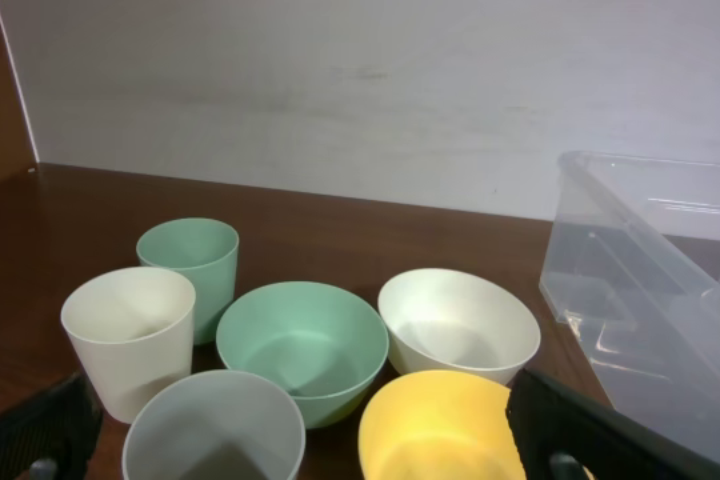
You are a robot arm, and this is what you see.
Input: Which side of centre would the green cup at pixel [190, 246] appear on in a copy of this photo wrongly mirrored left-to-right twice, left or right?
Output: Left
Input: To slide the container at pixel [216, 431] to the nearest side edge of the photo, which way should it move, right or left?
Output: Left
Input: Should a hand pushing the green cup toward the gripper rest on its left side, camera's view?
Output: Yes
